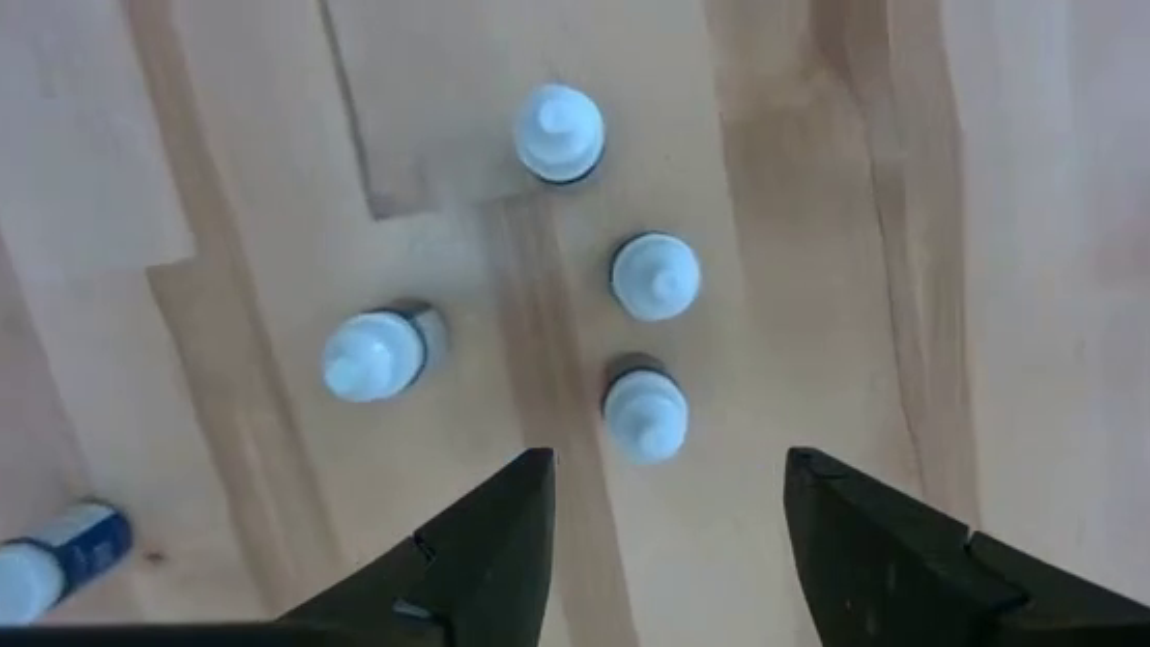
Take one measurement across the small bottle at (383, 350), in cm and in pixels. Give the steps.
Actual span ≈ 1.8 cm
Edge pixels: (370, 311), (398, 393)
Span in the image = sqrt((398 - 370)^2 + (393 - 311)^2) = 87 px
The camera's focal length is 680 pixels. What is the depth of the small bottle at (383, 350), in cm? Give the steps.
Depth = focal length * actual span / span in the image = 680 * 1.8 / 87 = 14.1 cm
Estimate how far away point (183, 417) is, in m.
0.17
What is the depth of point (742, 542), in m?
0.18
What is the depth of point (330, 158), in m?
0.16
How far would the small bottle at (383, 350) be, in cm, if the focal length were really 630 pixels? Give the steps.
Depth = focal length * actual span / span in the image = 630 * 1.8 / 87 = 13.0 cm
